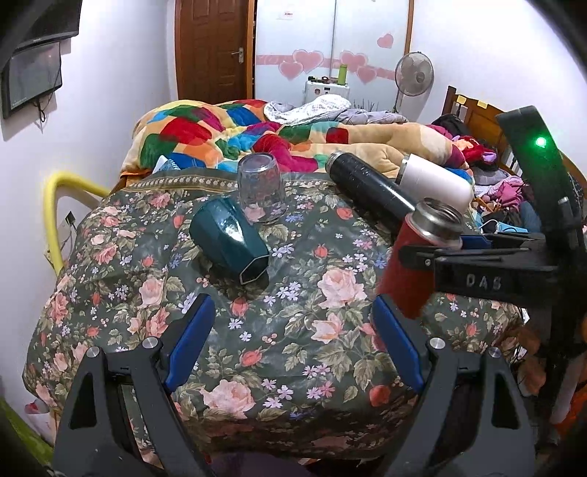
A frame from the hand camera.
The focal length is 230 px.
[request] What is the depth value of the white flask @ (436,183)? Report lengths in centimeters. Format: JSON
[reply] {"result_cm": 31.4}
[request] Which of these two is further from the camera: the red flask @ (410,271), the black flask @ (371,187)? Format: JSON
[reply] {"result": "black flask"}
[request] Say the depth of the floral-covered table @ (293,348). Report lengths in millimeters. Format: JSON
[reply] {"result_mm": 204}
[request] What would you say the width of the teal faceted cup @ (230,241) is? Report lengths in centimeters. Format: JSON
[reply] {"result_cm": 6.1}
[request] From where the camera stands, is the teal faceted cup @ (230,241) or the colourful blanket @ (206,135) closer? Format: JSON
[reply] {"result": "teal faceted cup"}
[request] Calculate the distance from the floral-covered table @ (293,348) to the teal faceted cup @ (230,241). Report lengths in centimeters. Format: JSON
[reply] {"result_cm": 12.5}
